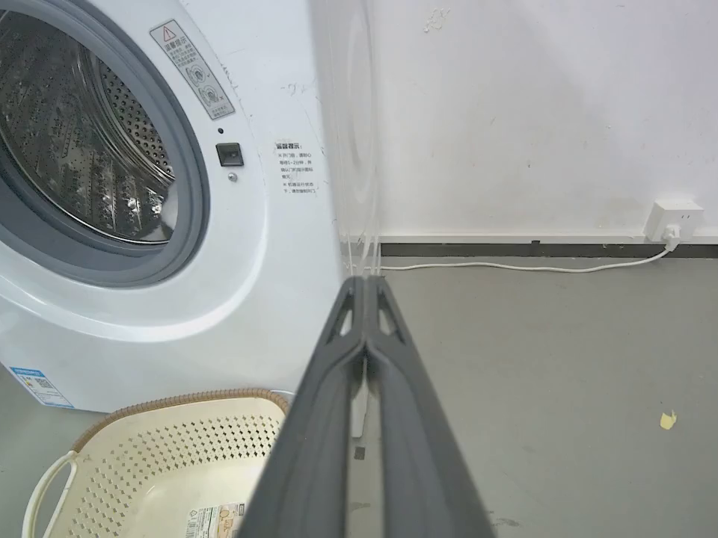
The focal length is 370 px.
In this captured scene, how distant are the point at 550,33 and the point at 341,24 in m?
0.543

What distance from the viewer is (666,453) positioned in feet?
1.797

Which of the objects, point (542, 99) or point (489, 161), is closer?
point (542, 99)

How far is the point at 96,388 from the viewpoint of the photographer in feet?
1.951

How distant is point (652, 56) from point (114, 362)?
1089mm

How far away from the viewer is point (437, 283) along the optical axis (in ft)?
2.976

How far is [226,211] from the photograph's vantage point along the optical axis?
0.379m

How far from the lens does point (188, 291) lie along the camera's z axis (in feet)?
1.494

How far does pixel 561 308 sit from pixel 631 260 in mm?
274

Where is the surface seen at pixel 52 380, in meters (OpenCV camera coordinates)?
(-0.519, 0.190, 0.599)

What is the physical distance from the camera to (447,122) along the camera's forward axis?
2.582ft

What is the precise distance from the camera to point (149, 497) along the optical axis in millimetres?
545

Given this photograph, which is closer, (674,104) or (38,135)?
(38,135)

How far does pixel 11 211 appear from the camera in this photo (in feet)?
1.484

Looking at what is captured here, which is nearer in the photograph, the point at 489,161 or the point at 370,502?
the point at 370,502

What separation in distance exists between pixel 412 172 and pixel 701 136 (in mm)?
612

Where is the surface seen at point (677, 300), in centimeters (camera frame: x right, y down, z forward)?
(70.9, 7.1, 79.8)
